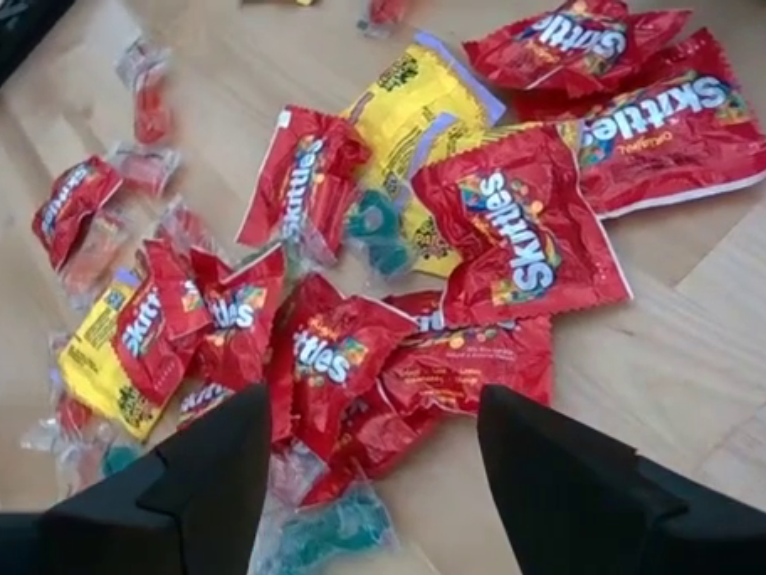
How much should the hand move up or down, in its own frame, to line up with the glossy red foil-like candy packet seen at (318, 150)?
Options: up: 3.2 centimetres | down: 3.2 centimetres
up: 3.2 centimetres
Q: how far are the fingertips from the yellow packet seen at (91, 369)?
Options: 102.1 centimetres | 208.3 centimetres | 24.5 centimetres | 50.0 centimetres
24.5 centimetres
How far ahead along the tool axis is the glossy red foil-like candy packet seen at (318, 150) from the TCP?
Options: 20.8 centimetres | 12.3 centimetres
20.8 centimetres
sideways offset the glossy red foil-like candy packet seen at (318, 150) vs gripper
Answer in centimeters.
Left: 1.5 centimetres.
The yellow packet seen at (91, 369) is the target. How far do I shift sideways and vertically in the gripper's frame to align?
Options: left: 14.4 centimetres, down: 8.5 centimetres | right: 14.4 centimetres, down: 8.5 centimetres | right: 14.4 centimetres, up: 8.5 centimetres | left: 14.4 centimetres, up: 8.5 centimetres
left: 14.4 centimetres, down: 8.5 centimetres
